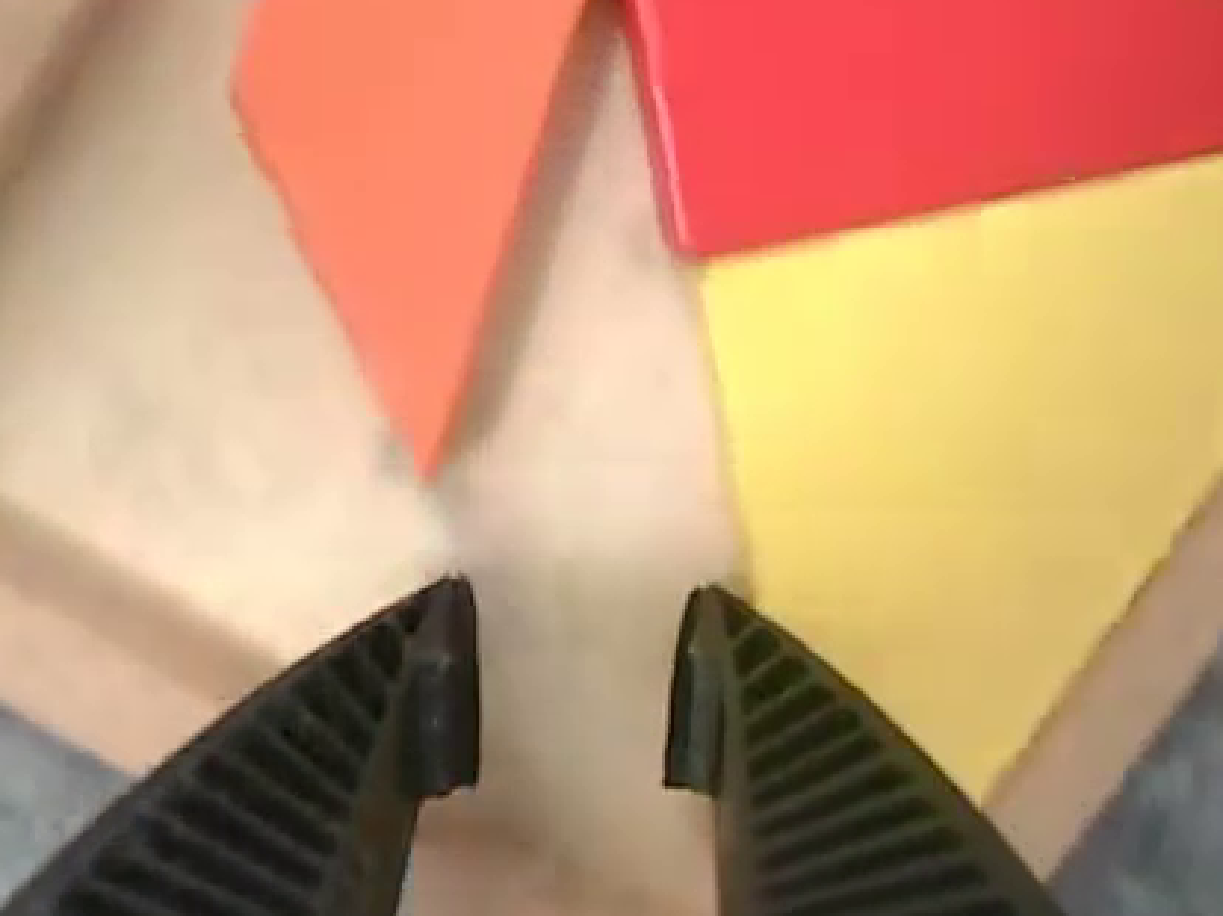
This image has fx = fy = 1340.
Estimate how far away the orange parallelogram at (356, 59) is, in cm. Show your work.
True size: about 2.6 cm
Endpoints: (247, 31), (547, 110)
Apparent size = sqrt((547 - 247)^2 + (110 - 31)^2) = 310 px
Depth = focal length * true size / apparent size = 1340 * 2.6 / 310 = 11.2 cm
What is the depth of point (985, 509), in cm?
12.0
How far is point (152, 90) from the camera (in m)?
0.12
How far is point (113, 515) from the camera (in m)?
0.12
